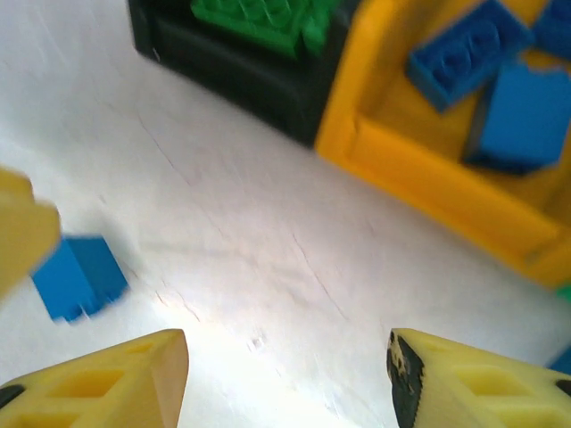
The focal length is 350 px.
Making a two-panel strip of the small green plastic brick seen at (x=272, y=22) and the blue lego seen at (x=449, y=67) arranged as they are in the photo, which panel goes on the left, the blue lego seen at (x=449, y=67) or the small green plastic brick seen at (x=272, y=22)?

The small green plastic brick.

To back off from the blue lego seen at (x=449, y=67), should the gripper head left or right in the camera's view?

Left.

